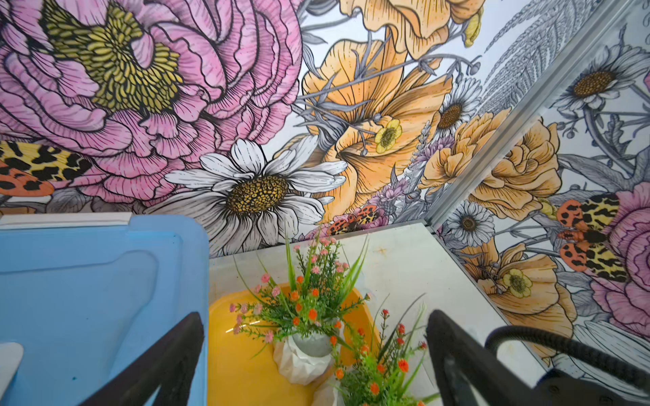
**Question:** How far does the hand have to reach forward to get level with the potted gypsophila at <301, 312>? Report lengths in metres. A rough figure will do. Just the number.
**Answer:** 0.11

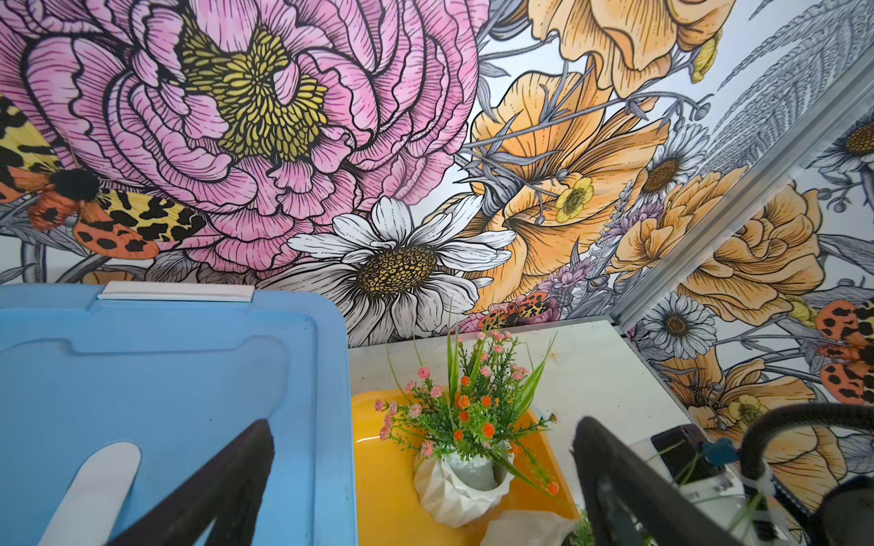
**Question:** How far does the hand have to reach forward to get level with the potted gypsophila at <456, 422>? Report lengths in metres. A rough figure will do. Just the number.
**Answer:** 0.13

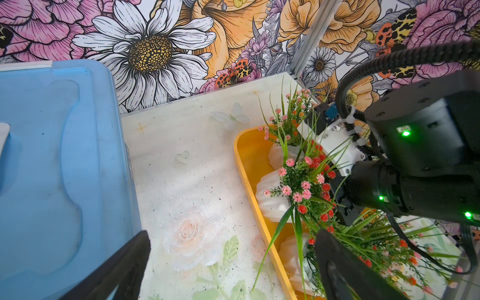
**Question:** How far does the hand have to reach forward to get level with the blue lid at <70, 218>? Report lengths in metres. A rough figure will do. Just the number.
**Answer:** 0.06

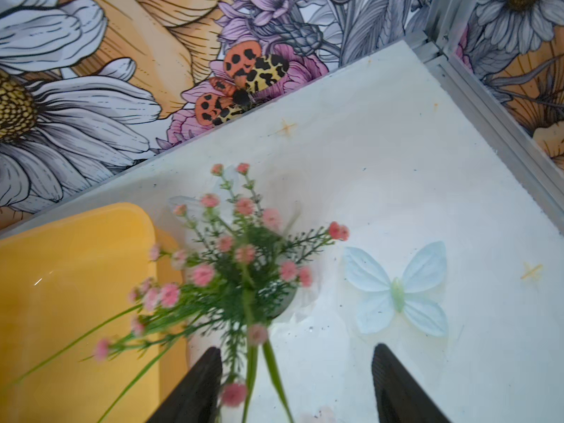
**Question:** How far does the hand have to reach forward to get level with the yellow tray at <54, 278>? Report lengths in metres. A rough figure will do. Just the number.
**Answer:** 0.19

